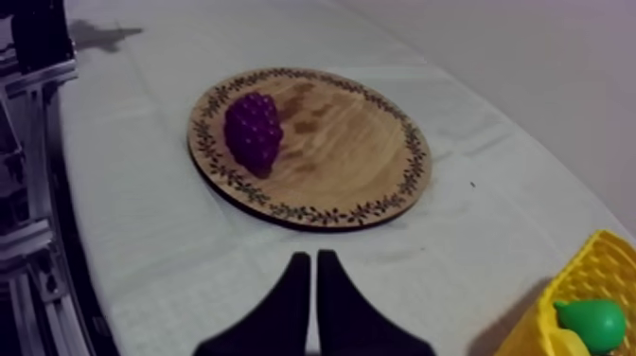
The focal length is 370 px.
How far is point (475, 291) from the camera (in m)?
0.34
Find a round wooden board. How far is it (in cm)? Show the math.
Position in the image: (349, 177)
Edge pixels: (188, 140), (428, 156)
Size in the image = √((428 − 188)² + (156 − 140)²) = 241 px
True size ≈ 29.0 cm
Depth = focal length × true size ÷ size in the image = 370 × 29.0 ÷ 241 = 44.5 cm
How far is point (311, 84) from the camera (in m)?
0.53
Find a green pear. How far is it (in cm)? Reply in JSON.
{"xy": [592, 316], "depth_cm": 28.4}
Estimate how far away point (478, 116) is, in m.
0.59
